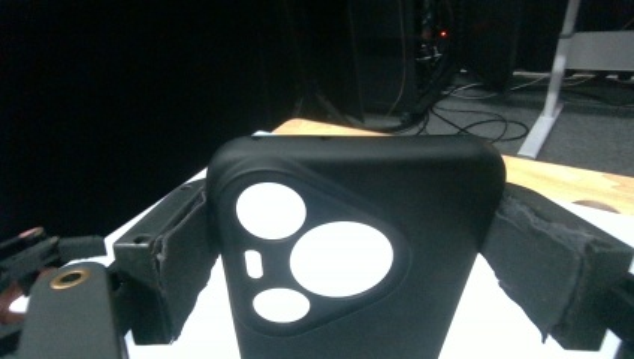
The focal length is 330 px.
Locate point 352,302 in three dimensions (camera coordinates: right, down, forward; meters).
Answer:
(0.010, 0.036, 0.095)

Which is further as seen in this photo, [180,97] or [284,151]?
[180,97]

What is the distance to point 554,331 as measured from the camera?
70 mm

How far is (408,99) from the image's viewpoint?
1.657m

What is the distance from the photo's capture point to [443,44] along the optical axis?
1.791m

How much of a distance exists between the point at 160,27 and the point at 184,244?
3.796ft

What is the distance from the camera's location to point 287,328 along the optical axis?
98mm

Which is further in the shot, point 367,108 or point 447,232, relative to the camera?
point 367,108

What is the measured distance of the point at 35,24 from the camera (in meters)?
0.752

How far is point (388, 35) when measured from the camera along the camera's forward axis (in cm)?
140.5

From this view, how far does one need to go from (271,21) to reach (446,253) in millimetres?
1544

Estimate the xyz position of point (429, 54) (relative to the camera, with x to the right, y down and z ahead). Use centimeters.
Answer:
(60.0, -65.4, 170.8)

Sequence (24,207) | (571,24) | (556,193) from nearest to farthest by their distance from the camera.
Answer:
(556,193)
(24,207)
(571,24)

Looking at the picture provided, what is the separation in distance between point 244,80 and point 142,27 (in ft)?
1.504

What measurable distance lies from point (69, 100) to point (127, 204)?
1.136 ft

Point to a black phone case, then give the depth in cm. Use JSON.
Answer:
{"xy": [352, 255], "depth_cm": 8.8}

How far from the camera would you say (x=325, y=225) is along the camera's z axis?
0.276 ft

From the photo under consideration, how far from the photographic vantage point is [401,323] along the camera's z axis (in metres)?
0.099
